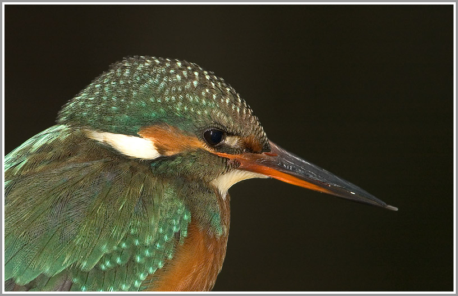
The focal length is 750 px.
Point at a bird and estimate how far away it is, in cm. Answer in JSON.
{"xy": [141, 182], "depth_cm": 18.6}
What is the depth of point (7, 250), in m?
0.17
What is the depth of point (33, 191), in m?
0.18
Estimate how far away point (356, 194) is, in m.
0.20
